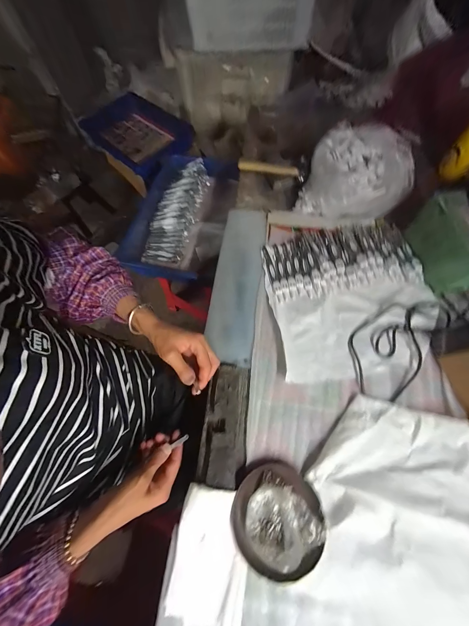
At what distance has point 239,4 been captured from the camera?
2.254ft

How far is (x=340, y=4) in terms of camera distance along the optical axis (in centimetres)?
74.7

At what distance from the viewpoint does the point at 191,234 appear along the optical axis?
2.202ft

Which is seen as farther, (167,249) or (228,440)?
(167,249)

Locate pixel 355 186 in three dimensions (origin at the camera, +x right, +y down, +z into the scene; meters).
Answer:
(0.231, -0.242, 0.429)

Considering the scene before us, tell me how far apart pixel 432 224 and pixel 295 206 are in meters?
0.255

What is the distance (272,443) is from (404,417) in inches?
7.96

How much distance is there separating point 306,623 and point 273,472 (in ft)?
0.511

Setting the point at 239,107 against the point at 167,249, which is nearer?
the point at 167,249

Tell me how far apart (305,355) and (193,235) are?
48.5cm

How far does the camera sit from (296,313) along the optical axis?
16.09 inches

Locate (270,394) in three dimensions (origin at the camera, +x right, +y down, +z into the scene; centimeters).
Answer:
(5.8, 13.0, 35.6)

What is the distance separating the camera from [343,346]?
38.9cm

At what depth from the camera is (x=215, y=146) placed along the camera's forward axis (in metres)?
0.909

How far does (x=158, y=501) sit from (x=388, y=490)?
12.37 inches

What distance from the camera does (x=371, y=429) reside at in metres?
0.332

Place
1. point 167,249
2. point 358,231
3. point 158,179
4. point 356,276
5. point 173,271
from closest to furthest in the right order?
1. point 356,276
2. point 358,231
3. point 173,271
4. point 167,249
5. point 158,179

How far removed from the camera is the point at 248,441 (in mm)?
335

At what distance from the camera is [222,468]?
321mm

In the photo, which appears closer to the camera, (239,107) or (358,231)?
(358,231)

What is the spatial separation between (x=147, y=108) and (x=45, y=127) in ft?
2.649

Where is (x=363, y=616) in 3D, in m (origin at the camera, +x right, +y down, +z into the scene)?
(0.153, 0.359, 0.266)

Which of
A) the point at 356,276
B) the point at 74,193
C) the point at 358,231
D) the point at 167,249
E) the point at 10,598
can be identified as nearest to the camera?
the point at 10,598
